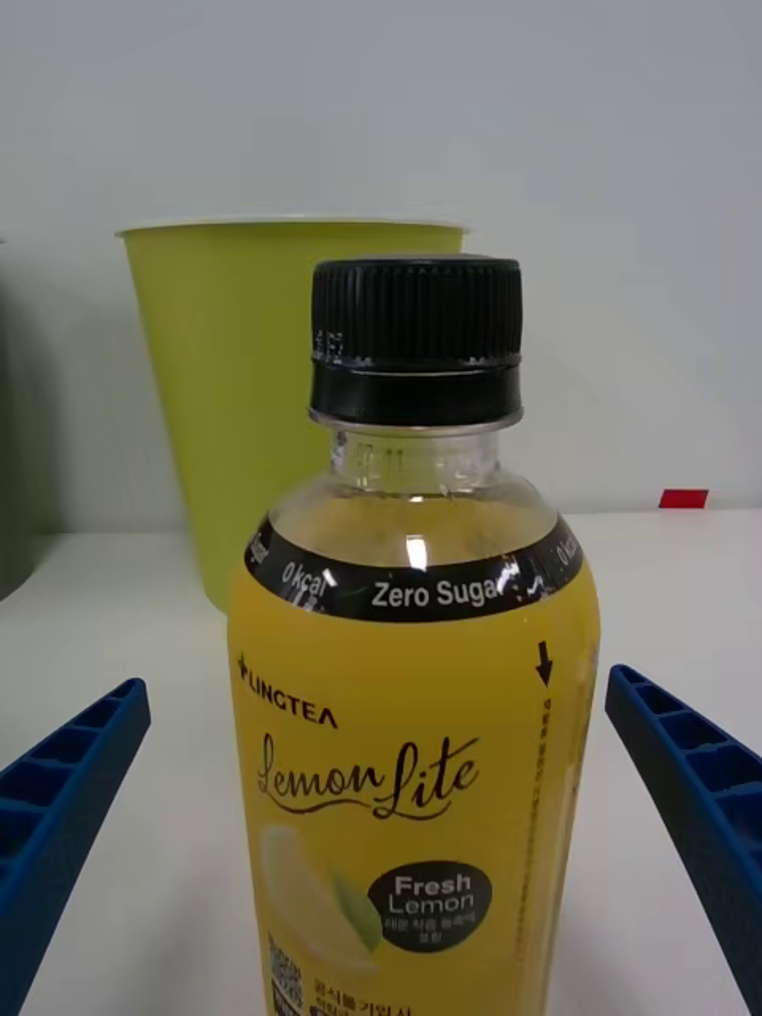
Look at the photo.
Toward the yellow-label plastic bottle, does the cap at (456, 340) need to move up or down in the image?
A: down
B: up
A
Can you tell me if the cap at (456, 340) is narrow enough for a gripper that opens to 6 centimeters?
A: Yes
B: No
A
